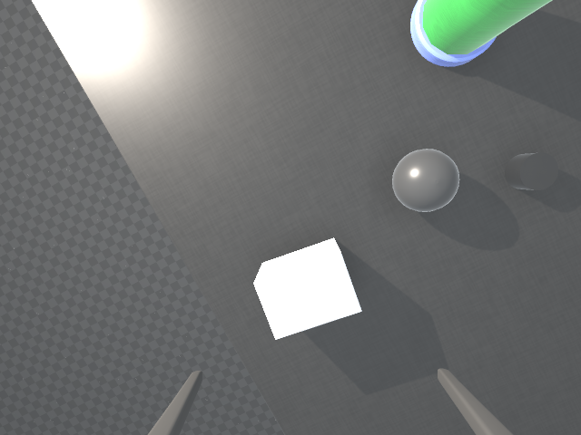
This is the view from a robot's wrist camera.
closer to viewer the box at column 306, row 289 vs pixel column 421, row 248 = the box at column 306, row 289
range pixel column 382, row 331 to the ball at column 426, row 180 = 7.8in
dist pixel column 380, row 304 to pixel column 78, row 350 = 52.9in
